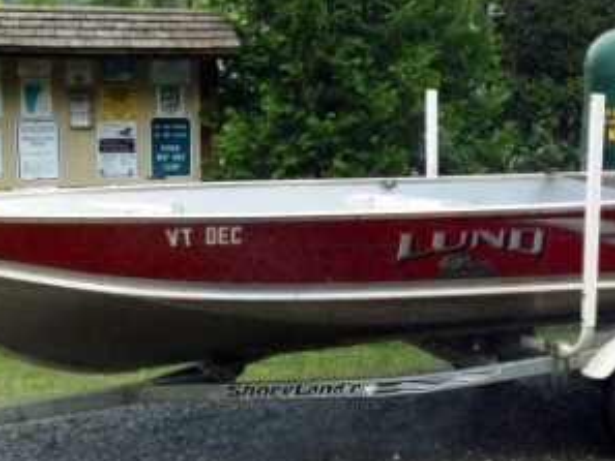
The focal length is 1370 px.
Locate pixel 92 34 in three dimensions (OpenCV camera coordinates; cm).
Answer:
(-149, -138, 989)

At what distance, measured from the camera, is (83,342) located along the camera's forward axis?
19.3 feet

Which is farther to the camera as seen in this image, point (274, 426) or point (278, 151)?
point (278, 151)

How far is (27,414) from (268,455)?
1.40m

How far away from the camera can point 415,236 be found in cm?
589

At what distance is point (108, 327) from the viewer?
19.0ft

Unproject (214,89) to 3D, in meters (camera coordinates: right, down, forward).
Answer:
(-0.69, -1.06, 10.44)

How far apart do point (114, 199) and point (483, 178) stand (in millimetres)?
2103

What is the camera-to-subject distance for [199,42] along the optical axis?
32.8 feet

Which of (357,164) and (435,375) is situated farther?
(357,164)

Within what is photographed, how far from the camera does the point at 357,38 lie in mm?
10916

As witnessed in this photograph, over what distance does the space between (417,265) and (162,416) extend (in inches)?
89.7

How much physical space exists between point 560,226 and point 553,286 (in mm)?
303

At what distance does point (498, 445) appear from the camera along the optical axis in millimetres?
6827

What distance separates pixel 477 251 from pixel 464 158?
5215 millimetres

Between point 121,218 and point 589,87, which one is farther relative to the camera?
point 589,87

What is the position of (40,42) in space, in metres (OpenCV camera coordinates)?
(-1.81, -1.29, 9.71)

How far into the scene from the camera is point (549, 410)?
296 inches

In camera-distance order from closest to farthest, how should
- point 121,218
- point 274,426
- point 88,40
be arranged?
point 121,218 < point 274,426 < point 88,40

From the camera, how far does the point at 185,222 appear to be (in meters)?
5.59

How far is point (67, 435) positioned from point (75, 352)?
1432 millimetres

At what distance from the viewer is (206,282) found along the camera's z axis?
18.7 ft

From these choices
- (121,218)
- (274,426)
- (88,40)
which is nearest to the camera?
(121,218)
